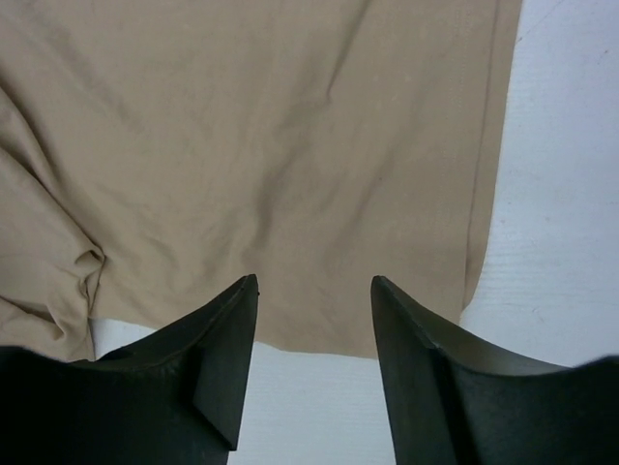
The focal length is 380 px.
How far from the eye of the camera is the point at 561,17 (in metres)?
0.218

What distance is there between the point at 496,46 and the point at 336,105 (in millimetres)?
102

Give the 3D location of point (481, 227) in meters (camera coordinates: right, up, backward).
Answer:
(0.109, 0.008, -0.251)

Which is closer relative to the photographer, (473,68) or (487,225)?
(473,68)

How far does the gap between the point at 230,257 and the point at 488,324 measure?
192mm

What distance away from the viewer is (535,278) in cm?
25.4

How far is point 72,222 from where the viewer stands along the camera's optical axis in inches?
11.80

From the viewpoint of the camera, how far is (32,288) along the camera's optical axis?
0.320 m

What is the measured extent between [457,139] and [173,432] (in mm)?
231

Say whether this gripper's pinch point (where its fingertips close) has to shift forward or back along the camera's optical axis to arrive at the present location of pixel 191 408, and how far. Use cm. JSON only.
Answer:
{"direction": "back", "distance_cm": 7.8}

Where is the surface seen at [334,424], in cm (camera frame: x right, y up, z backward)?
(1.4, -15.0, -30.6)

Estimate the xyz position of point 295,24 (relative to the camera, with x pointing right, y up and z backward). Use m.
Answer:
(-0.014, 0.136, -0.241)

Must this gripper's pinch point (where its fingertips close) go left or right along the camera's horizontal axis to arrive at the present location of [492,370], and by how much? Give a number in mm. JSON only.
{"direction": "right", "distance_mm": 29}

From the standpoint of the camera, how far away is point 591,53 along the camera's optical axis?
0.219 metres

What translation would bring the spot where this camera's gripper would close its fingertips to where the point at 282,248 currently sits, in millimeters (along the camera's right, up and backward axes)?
(-24, 11, -127)

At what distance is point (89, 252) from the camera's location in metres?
0.304

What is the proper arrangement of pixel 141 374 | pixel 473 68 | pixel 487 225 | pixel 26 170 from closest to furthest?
pixel 141 374 < pixel 473 68 < pixel 487 225 < pixel 26 170

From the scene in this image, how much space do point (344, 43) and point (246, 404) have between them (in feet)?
0.926

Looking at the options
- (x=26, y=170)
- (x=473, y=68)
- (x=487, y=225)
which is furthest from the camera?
(x=26, y=170)

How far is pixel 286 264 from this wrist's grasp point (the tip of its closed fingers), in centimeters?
13.2

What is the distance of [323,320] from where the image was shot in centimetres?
28.5

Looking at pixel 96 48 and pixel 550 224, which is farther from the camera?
pixel 96 48

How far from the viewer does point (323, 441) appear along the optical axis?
311mm

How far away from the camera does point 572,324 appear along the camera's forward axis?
0.257 m

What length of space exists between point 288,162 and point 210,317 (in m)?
0.178

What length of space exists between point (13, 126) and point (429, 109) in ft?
1.013

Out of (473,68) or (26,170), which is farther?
(26,170)
